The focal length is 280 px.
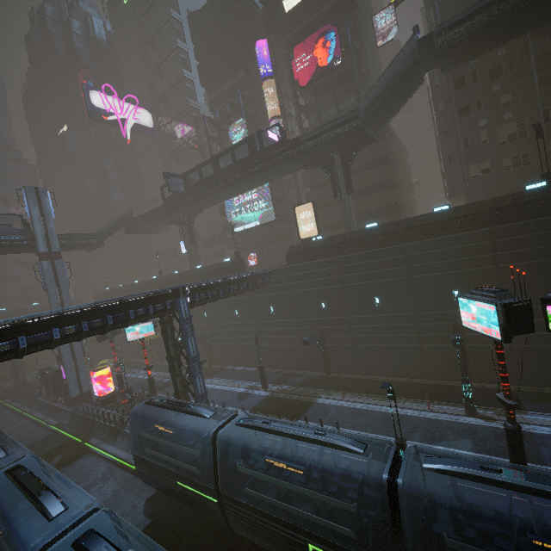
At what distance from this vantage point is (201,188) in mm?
36250

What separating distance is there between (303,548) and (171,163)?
66.4 metres

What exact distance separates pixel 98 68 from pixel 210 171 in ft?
157

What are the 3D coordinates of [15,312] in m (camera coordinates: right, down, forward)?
(-57.56, 8.11, 61.09)

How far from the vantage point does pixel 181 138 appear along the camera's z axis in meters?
58.5

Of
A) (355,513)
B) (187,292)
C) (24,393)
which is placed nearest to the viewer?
(355,513)

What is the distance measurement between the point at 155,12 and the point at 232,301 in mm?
66650

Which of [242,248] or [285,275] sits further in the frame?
[242,248]

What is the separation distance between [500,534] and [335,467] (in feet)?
17.6

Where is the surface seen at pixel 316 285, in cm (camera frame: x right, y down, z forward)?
(424, 103, 2859)

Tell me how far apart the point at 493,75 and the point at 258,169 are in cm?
2522

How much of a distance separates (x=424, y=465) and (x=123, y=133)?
225ft

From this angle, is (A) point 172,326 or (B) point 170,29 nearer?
(A) point 172,326

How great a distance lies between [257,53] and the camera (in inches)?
1634

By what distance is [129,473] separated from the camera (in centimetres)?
2088

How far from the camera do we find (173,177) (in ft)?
121

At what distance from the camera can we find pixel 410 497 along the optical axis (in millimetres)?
9242

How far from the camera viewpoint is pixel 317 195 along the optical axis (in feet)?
127

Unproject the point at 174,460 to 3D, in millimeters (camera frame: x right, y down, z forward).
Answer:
(-5706, 10416, 15539)

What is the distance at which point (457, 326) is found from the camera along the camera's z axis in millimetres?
21141

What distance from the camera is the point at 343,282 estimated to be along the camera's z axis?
26.9 meters

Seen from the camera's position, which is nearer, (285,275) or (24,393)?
(285,275)

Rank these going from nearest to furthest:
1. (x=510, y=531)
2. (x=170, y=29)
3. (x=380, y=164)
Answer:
(x=510, y=531) → (x=380, y=164) → (x=170, y=29)
